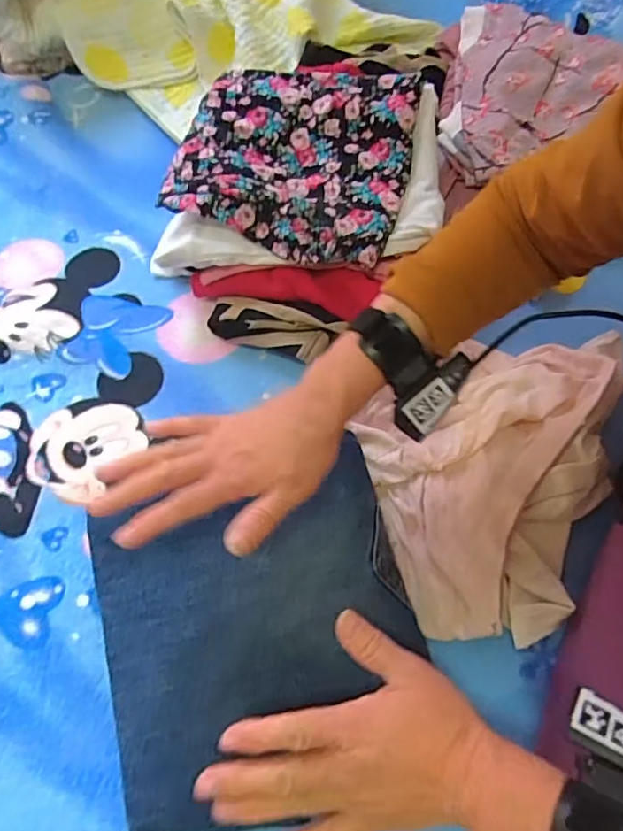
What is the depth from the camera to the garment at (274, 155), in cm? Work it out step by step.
Edge pixels: (167, 171), (411, 170)
Actual size across the view: about 25.5 cm
Size in pixels = sqrt((411 - 167)^2 + (171 - 170)^2) = 244 px
Focal length: about 540 px
Distance = focal length * actual size / size in pixels = 540 * 25.5 / 244 = 56.4 cm
